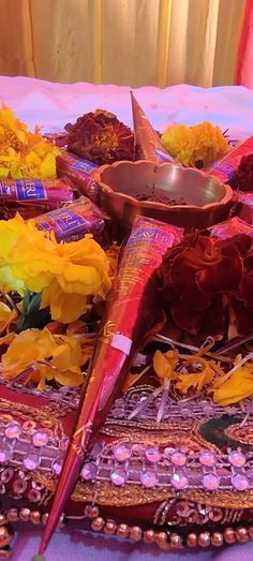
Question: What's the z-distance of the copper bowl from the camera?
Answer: 59.8 cm

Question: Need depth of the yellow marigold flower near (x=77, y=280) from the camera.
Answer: 46.0 cm

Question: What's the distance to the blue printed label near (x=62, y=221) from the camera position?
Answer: 53.8 cm

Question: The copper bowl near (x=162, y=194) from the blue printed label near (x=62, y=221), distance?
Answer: 8.4 cm

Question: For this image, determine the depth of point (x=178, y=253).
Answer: 47.0 cm

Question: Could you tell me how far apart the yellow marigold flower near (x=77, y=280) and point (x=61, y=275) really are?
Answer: 0.8 cm

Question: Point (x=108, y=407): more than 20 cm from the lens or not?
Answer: yes

